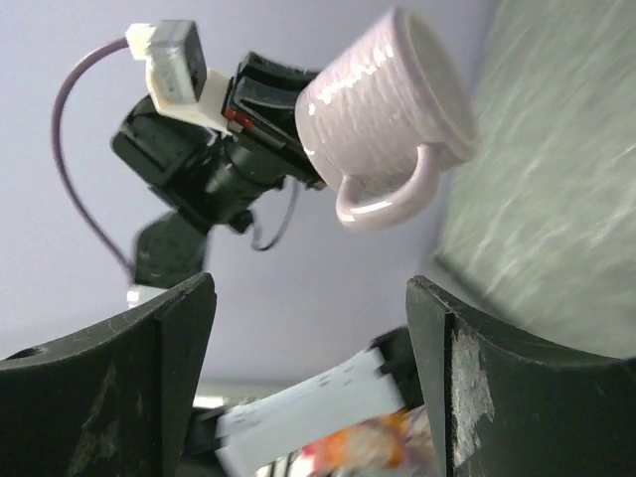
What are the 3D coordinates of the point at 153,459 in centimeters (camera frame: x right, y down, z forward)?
(-4.2, 5.5, 9.5)

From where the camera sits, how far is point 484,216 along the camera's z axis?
534 millimetres

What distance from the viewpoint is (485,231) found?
528 millimetres

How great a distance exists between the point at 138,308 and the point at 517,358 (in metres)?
0.09

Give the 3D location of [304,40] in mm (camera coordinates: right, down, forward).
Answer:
(-31, -294, 585)

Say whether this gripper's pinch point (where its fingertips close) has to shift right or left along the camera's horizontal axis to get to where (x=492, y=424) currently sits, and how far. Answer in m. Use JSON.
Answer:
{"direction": "right", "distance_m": 0.035}

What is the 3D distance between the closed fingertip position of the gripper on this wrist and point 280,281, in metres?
0.57

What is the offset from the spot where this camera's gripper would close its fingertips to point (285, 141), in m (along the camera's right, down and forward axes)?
(-0.025, -0.084, 0.131)

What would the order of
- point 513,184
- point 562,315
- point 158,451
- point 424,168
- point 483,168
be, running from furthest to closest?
point 483,168
point 513,184
point 562,315
point 424,168
point 158,451

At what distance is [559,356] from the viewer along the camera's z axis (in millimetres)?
69

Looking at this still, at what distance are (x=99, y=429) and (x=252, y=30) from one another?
60.7 cm

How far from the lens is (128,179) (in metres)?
0.62

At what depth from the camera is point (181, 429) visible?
115 millimetres

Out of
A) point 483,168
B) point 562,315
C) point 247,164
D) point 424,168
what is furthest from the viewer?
point 483,168

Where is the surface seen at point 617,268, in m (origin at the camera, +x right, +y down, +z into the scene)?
(0.247, 0.028, 0.326)

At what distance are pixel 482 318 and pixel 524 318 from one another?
0.39m

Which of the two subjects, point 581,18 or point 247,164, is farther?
point 581,18

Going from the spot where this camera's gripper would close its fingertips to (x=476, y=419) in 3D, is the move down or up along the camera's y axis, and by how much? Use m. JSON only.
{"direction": "down", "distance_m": 0.022}

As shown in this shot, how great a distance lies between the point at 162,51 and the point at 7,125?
0.50 m

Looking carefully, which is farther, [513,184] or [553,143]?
[513,184]

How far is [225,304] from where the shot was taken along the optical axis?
711mm

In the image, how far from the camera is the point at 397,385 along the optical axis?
395mm

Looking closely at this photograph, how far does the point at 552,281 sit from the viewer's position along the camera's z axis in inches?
15.68

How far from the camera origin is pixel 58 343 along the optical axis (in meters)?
0.09

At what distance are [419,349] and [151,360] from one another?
8.1cm

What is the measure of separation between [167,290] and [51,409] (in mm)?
319

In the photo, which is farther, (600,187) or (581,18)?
(581,18)
